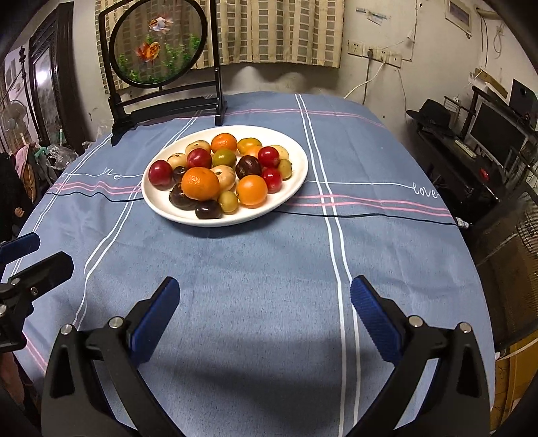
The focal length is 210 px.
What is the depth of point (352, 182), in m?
0.293
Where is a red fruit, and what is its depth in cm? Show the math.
Pixel: (271, 176)
Endpoints: (268, 168), (277, 191)
Apparent size = √((277 − 268)² + (191 − 168)²) = 25 px
Physical size ≈ 3.3 cm
Depth = focal length × physical size / apparent size = 210 × 3.3 / 25 = 27.7 cm
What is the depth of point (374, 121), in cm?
47.0
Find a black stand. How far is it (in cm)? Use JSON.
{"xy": [124, 122], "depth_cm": 48.3}
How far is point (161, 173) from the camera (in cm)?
26.9
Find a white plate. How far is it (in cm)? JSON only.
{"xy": [155, 198], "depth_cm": 26.3}
